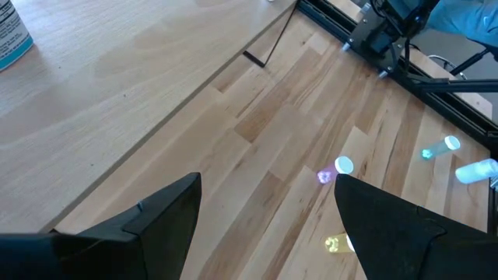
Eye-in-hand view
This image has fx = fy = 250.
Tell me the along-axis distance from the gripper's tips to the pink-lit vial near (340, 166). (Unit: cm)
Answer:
22.7 cm
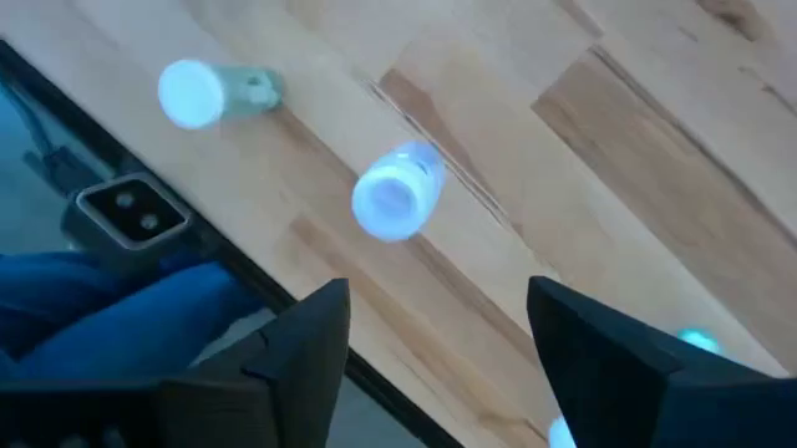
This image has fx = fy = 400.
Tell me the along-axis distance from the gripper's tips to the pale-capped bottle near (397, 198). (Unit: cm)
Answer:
5.5 cm
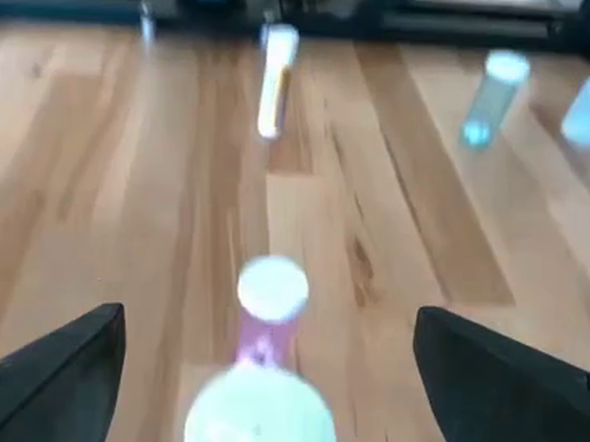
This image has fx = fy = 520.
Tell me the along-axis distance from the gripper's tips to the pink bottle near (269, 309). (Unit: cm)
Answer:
7.7 cm
